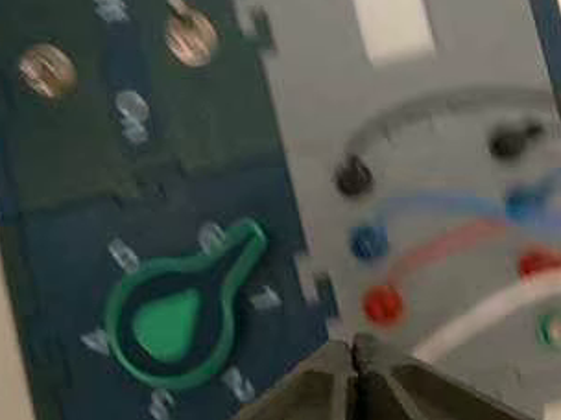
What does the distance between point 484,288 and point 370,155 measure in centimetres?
6.3

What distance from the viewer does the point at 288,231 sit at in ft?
0.927

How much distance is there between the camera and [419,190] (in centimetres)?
28.1

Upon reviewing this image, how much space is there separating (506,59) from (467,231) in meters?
0.064

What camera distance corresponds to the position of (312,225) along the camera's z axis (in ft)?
0.926

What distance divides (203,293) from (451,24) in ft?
0.431

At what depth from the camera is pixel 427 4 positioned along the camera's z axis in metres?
0.285

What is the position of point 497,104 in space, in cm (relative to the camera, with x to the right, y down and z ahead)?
(7.8, -3.8, 28.1)

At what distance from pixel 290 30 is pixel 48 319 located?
0.449ft

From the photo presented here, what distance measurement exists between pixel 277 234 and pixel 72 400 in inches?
3.73

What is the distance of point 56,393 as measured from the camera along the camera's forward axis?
0.283m

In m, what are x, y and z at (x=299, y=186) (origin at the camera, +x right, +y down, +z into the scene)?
(0.007, -0.008, 0.284)

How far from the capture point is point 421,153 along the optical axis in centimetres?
28.2

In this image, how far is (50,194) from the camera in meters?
0.289

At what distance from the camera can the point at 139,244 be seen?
0.286m

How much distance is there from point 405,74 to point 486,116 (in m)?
0.033

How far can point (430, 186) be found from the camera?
0.281 meters

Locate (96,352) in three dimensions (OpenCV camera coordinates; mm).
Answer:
(-66, 52, 284)
